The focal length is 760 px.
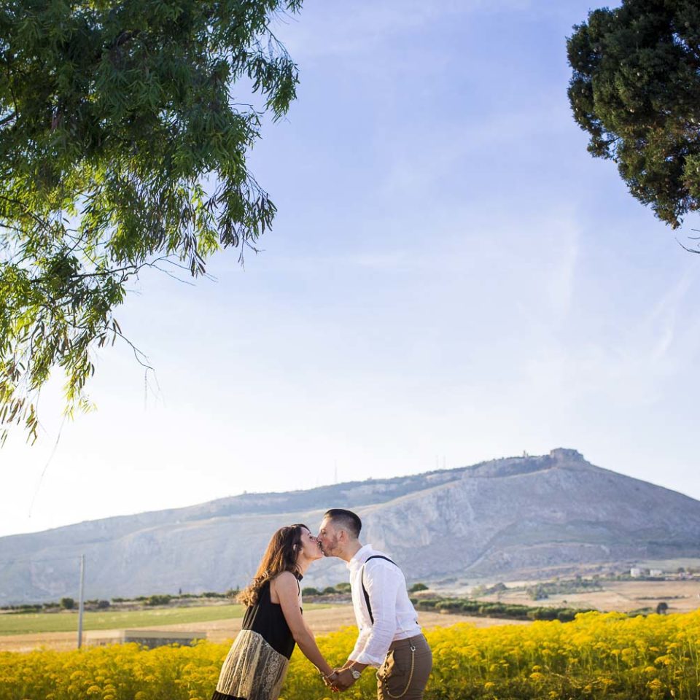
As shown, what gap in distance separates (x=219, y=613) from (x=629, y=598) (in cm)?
3402

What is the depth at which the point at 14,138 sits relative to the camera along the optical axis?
5.61 metres

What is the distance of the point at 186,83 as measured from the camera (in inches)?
226

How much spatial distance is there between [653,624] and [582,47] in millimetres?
6377

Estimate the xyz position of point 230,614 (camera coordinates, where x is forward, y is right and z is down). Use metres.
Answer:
(27.25, -4.28, 9.43)

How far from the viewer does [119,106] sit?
5.39 metres

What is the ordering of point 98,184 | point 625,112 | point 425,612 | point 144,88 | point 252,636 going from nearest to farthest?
point 252,636 < point 144,88 < point 98,184 < point 625,112 < point 425,612

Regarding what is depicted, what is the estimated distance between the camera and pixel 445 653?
268 inches

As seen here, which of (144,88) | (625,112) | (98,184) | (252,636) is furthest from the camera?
(625,112)

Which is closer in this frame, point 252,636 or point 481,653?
point 252,636

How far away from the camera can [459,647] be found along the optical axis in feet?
22.4

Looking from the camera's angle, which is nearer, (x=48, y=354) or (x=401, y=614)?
(x=401, y=614)

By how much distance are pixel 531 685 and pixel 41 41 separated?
6.24 meters

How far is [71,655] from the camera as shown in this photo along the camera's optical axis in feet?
25.2

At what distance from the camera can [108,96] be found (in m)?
5.38

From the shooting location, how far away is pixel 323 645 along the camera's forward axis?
710 cm

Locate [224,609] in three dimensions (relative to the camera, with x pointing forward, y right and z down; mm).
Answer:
(30297, -4958, 10277)

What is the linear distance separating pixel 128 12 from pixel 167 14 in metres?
0.30

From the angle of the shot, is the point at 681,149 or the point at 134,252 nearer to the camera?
the point at 134,252

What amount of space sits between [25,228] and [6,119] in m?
1.02

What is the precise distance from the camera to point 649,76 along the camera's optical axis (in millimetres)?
7758

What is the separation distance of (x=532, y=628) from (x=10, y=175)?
6.52 metres

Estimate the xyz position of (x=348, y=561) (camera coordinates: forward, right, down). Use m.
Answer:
(3.42, 0.00, 0.95)
